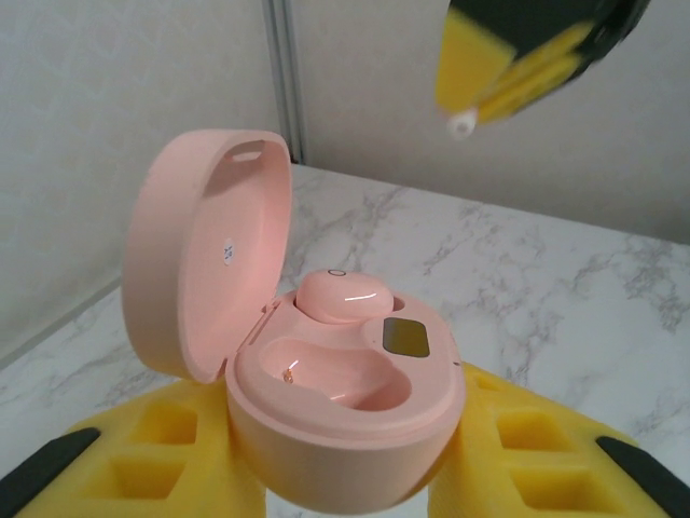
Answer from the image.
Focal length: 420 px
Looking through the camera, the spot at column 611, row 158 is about 59.1 cm away.
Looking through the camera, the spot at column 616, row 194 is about 61.6 cm away.
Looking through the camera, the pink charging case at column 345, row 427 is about 5.3 cm away.
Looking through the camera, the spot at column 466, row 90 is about 18.1 cm away.
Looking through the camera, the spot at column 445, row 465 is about 6.5 cm away.
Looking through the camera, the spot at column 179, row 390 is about 7.1 cm away.
